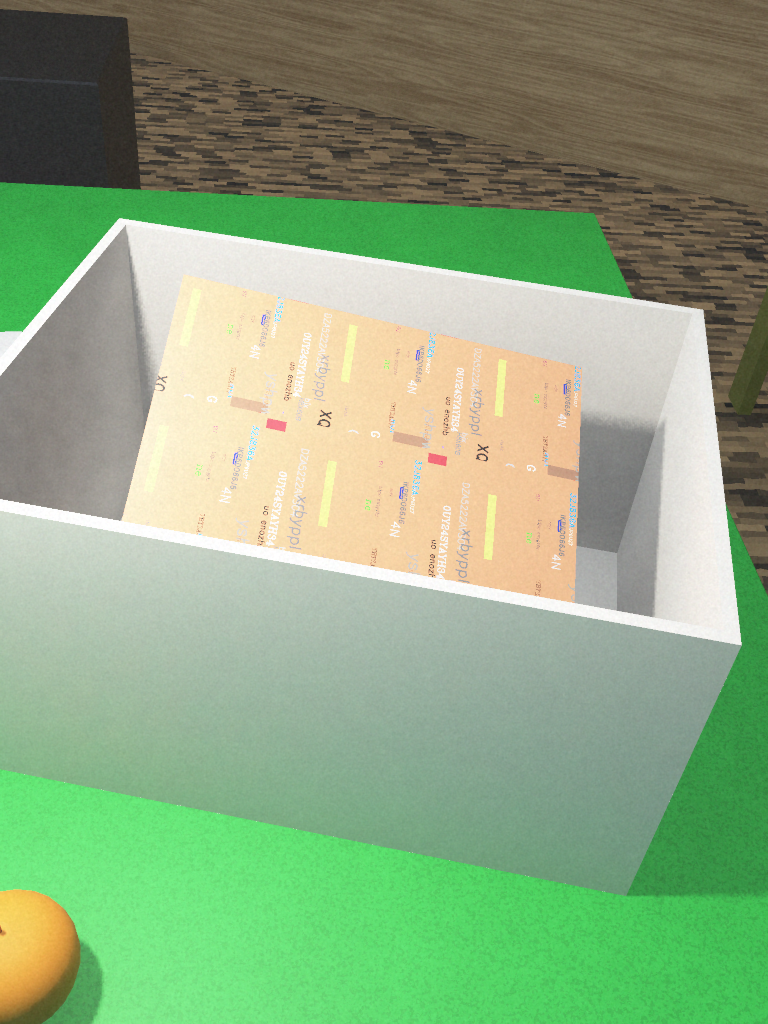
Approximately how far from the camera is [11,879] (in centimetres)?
58.2

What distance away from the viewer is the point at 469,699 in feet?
1.688

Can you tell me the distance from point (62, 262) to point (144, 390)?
381 millimetres

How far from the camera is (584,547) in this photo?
82.3 cm

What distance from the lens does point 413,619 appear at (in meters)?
0.484

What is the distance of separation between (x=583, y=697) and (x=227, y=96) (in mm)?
3397

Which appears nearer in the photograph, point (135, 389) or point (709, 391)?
point (709, 391)

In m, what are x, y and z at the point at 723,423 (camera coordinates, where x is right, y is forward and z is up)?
(0.744, 2.273, 0.194)

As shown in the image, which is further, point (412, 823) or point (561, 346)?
point (561, 346)

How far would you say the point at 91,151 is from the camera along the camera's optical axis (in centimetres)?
195.2

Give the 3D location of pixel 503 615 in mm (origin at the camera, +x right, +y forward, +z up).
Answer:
(54, 472, -47)

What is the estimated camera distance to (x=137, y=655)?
0.538 metres

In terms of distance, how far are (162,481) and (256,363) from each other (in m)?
0.090

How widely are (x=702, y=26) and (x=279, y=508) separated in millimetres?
2907

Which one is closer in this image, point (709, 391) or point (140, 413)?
point (709, 391)

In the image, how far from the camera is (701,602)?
51.5 cm

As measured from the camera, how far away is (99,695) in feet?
1.859

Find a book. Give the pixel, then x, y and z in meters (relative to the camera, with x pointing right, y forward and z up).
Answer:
(361, 443), at (-0.012, 0.567, 0.037)
